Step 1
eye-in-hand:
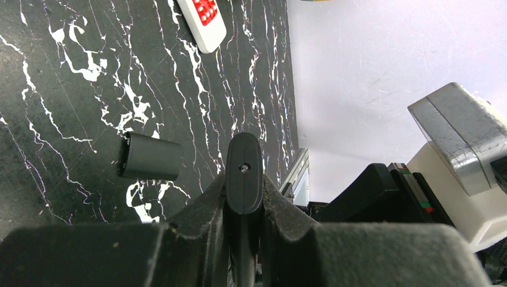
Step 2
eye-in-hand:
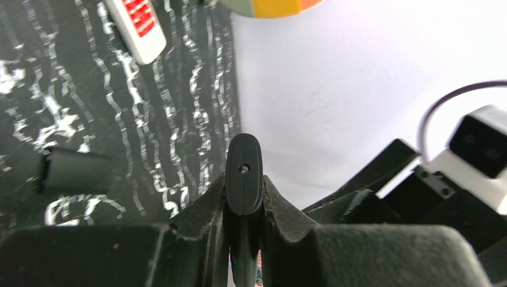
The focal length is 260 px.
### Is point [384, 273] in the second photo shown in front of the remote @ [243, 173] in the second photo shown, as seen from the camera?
yep

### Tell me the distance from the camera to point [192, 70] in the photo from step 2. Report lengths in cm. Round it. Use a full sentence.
Looking through the camera, point [192, 70] in the photo from step 2 is about 45 centimetres away.

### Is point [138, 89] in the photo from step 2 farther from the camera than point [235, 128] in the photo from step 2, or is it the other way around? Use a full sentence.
Between point [138, 89] in the photo from step 2 and point [235, 128] in the photo from step 2, the object deeper in the scene is point [235, 128] in the photo from step 2.

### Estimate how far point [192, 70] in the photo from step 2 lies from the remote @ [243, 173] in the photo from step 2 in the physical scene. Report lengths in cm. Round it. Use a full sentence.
The distance separating the remote @ [243, 173] in the photo from step 2 and point [192, 70] in the photo from step 2 is roughly 39 centimetres.

